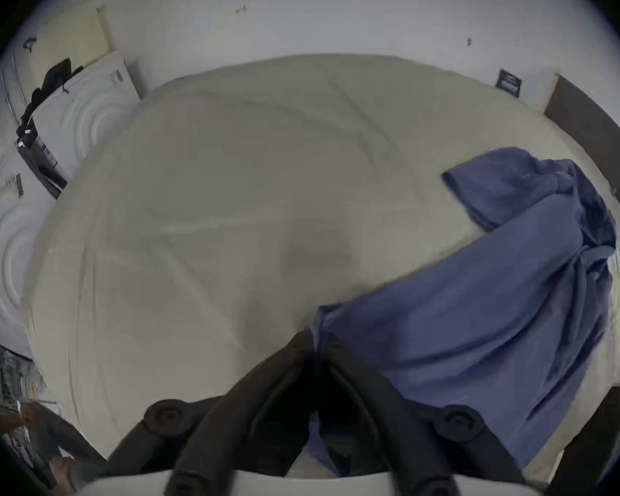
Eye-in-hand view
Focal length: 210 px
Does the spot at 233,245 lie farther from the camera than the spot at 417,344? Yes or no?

yes

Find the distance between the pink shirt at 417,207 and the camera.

I'd need a view that shows the pink shirt, and this one doesn't.

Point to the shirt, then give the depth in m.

477,328, 0.108m

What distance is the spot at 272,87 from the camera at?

~0.313m

